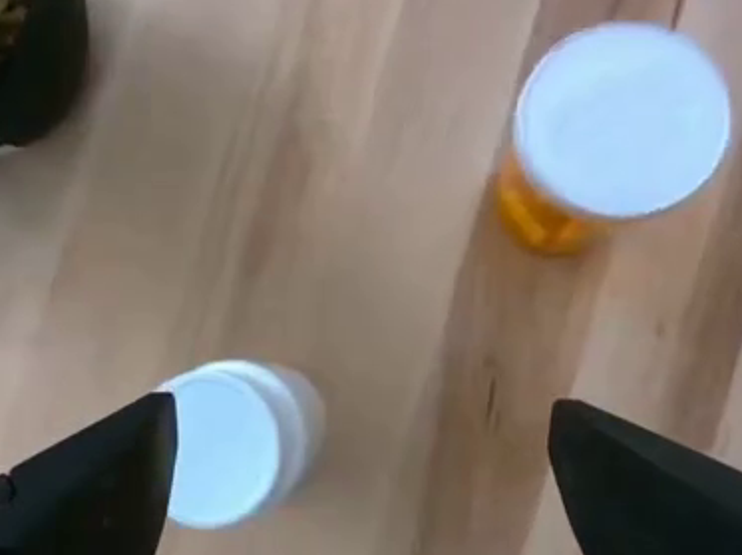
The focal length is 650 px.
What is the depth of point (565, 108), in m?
0.143
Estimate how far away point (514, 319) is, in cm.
20.4
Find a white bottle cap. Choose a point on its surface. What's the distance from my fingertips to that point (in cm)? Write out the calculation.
Where the fingertips would meet: pixel (374, 432), depth ~ 11.0 cm
White bottle cap: pixel (621, 114), depth ~ 14.1 cm
Forward = object depth - fingertip depth = 14.1 - 11.0 = 3.1 cm
Right of the fingertips ~ 5.8 cm
Down from the fingertips ~ -6.4 cm
Total distance = sqrt(forward**2 + right**2 + down**2) = sqrt(3.1**2 + 5.8**2 + (-6.4)**2) = 9.2 cm
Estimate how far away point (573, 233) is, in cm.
18.4
